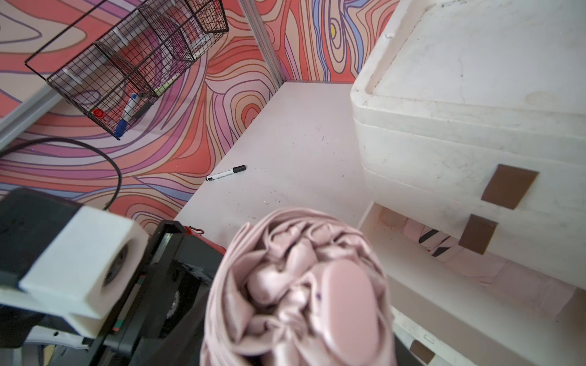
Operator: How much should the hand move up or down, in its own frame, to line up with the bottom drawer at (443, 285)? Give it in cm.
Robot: 16.8 centimetres down
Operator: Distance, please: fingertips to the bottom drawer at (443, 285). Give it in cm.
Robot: 31.9 centimetres
